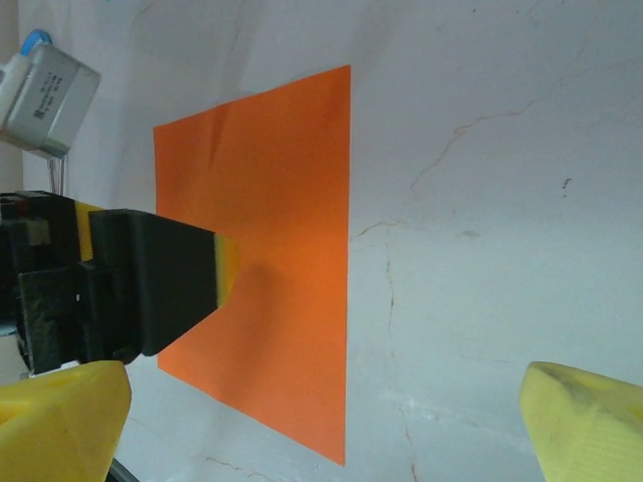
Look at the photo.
> How far does point (498, 47) lie from the point of view of this shot in centimeters? Round it.
14 centimetres.
> what's the real distance point (204, 193) to point (498, 47)
I need it in centimeters. Round it.
20 centimetres.
> Depth estimate for point (121, 72), please. I need it in centimeters. Round it.
36 centimetres.
> Say which is nearer to the lens: point (624, 405) or point (336, 267).
Point (624, 405).
> Estimate the distance from the camera to point (379, 347). I need it in centimeters. Round it.
18 centimetres.
